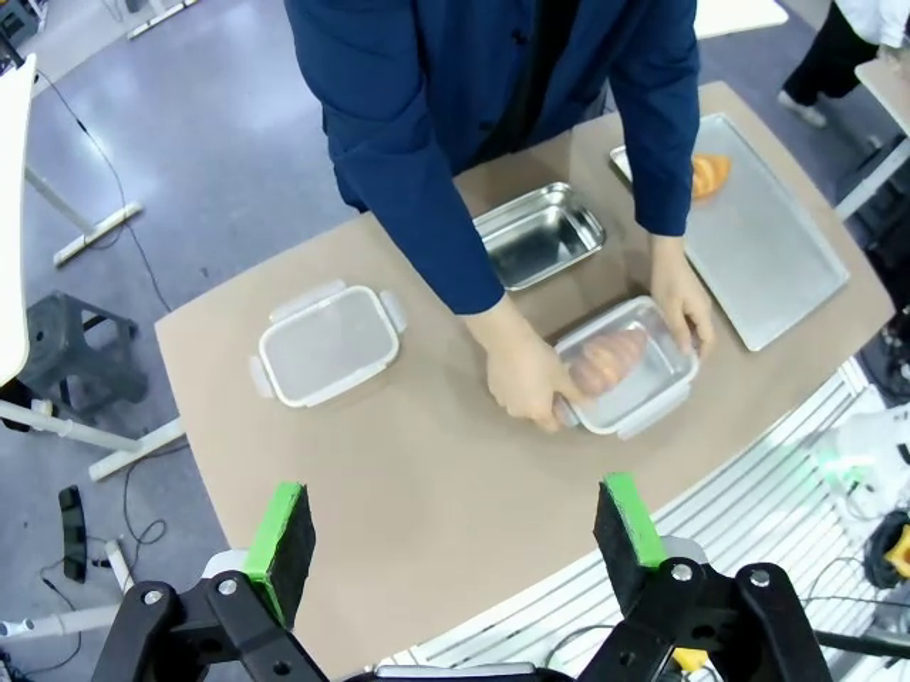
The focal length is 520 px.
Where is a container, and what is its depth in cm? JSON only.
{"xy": [330, 340], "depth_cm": 71.7}
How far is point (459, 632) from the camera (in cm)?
71.0
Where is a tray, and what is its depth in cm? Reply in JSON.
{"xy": [757, 247], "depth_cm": 76.7}
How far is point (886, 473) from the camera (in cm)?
66.7
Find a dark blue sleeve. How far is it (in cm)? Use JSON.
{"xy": [359, 60], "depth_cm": 42.5}
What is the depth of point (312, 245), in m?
0.77
